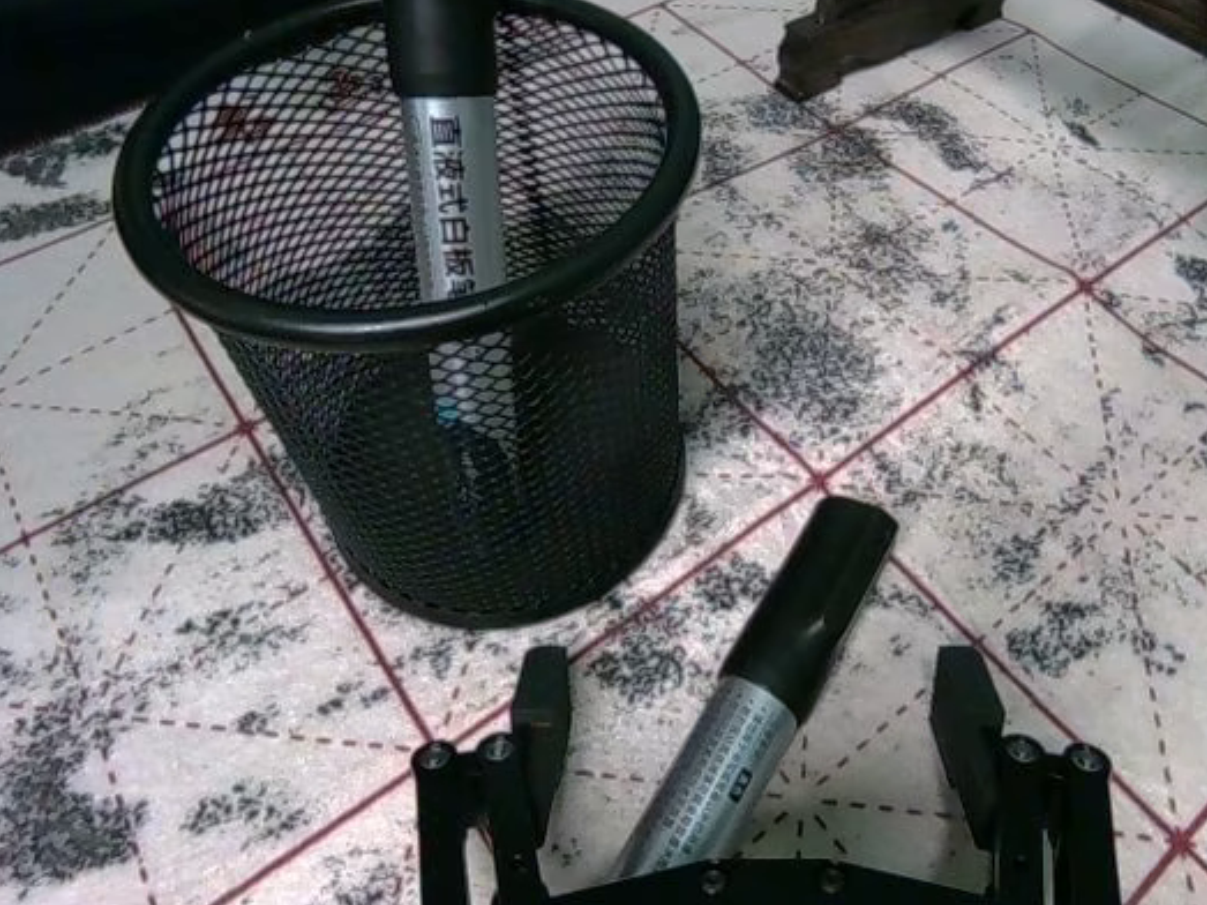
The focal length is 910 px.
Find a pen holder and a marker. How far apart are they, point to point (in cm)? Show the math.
Pen holder: at (261, 178), depth ≈ 17.2 cm
Marker: at (778, 663), depth ≈ 17.1 cm
Offset in the image plane ≈ 13.4 cm
Depth offset = 17.2 - 17.1 = 0.1 cm
Distance = √(offset in the image plane² + depth offset²) = √(13.4² + 0.1²) = 13.4 cm
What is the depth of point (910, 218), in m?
0.273
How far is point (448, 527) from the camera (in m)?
0.165
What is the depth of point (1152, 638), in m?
0.191
